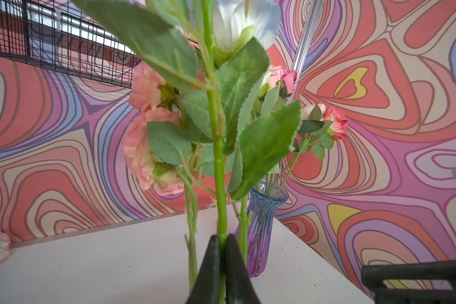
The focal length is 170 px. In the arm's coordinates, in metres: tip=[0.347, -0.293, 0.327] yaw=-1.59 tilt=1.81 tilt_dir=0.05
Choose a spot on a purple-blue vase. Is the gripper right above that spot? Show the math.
Purple-blue vase: at (263, 206)
Where the gripper would land: (218, 247)
Offset right in the picture ≈ 0.131 m
Offset up in the picture ≈ 0.272 m
Picture right, in the arm's axes = (cos(yaw), sin(yaw)) = (cos(-1.59), sin(-1.59)) = (-0.019, -1.000)
Picture up, in the arm's axes = (-sin(yaw), cos(yaw)) = (1.000, -0.019)
Move = offset right * picture right + offset up * picture up = 0.131 * (-0.019, -1.000) + 0.272 * (1.000, -0.019) = (0.270, -0.136) m
Goal = tip + move = (0.347, -0.293) + (0.270, -0.136) = (0.617, -0.429) m
Length of the move = sqrt(0.270^2 + (-0.136)^2) = 0.302 m
Lined up (within 0.02 m)? 0.302 >= 0.02, so no
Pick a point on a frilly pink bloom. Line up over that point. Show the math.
Frilly pink bloom: at (145, 98)
Where the gripper would land: (218, 247)
Offset right in the picture ≈ -0.081 m
Offset up in the picture ≈ 0.075 m
Picture right, in the arm's axes = (cos(yaw), sin(yaw)) = (cos(-1.59), sin(-1.59)) = (-0.019, -1.000)
Picture up, in the arm's axes = (-sin(yaw), cos(yaw)) = (1.000, -0.019)
Move = offset right * picture right + offset up * picture up = -0.081 * (-0.019, -1.000) + 0.075 * (1.000, -0.019) = (0.077, 0.080) m
Goal = tip + move = (0.347, -0.293) + (0.077, 0.080) = (0.424, -0.213) m
Length of the move = sqrt(0.077^2 + 0.080^2) = 0.111 m
Already lined up (within 0.02 m)? 0.111 >= 0.02, so no
